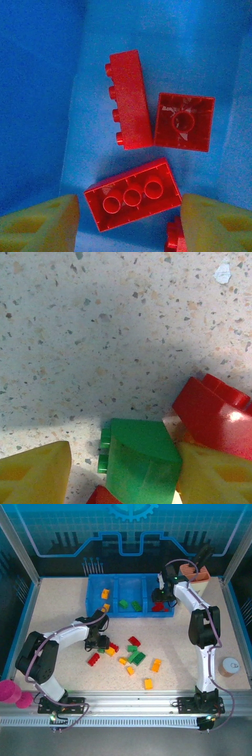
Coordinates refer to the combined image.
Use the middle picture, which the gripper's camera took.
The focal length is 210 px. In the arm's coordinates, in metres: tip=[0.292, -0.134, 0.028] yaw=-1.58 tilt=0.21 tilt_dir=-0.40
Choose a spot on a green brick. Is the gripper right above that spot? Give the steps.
Green brick: at (143, 457)
Where the gripper would land: (122, 452)
Offset right in the picture ≈ 0.008 m
Offset up in the picture ≈ 0.004 m
Picture right, in the arm's axes = (cos(yaw), sin(yaw)) = (cos(-1.58), sin(-1.58)) = (-0.009, -1.000)
Picture up, in the arm's axes = (-sin(yaw), cos(yaw)) = (1.000, -0.009)
Move = offset right × picture right + offset up × picture up = 0.008 × (-0.009, -1.000) + 0.004 × (1.000, -0.009) = (0.004, -0.008) m
New position = tip + move = (0.292, -0.134) + (0.004, -0.008) = (0.296, -0.142) m
Distance to move = √(0.004² + (-0.008)²) = 0.009 m
Lined up (within 0.02 m)? 0.009 < 0.02, so yes
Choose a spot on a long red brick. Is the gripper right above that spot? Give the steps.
Long red brick: at (225, 422)
Where the gripper would land: (122, 452)
Offset right in the picture ≈ 0.041 m
Offset up in the picture ≈ 0.018 m
Picture right, in the arm's axes = (cos(yaw), sin(yaw)) = (cos(-1.58), sin(-1.58)) = (-0.009, -1.000)
Picture up, in the arm's axes = (-sin(yaw), cos(yaw)) = (1.000, -0.009)
Move = offset right × picture right + offset up × picture up = 0.041 × (-0.009, -1.000) + 0.018 × (1.000, -0.009) = (0.018, -0.041) m
New position = tip + move = (0.292, -0.134) + (0.018, -0.041) = (0.310, -0.175) m
Distance to move = √(0.018² + (-0.041)²) = 0.045 m
Lined up (within 0.02 m)? 0.045 ≥ 0.02, so no
